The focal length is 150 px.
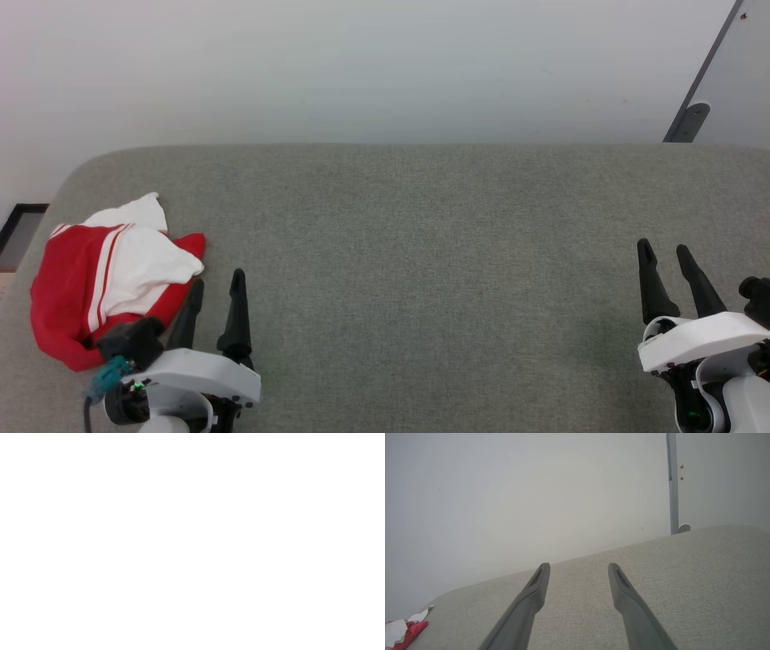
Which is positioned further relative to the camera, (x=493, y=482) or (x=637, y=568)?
(x=493, y=482)

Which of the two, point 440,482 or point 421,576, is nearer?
point 440,482

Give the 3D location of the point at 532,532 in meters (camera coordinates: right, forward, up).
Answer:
(-0.158, 0.532, 0.031)

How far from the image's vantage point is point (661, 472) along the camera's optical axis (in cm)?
42.0

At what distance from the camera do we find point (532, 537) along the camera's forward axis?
1.770ft

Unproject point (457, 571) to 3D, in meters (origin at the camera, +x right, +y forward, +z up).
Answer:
(-0.526, 0.637, -0.134)

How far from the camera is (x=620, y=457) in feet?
1.349

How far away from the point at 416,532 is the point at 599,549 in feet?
2.376

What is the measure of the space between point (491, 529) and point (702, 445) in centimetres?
72.7

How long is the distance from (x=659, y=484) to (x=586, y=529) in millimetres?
259

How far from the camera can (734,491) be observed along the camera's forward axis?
0.461 m

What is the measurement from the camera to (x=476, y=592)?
17.26 inches

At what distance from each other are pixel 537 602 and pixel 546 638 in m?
0.197

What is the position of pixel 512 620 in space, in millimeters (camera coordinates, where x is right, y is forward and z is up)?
(-27, 61, -33)

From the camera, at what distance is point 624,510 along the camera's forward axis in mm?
477

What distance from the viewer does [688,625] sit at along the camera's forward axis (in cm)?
18.2

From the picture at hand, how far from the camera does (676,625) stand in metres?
0.187

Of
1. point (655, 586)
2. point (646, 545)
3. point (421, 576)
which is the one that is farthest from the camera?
point (421, 576)

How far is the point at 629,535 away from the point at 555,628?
0.381 m

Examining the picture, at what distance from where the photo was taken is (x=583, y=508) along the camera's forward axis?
48.1 centimetres

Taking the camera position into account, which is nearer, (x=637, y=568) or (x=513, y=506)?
(x=637, y=568)

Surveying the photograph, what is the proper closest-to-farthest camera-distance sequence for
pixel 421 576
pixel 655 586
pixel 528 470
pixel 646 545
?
1. pixel 655 586
2. pixel 646 545
3. pixel 528 470
4. pixel 421 576

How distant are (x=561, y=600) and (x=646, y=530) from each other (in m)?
0.370
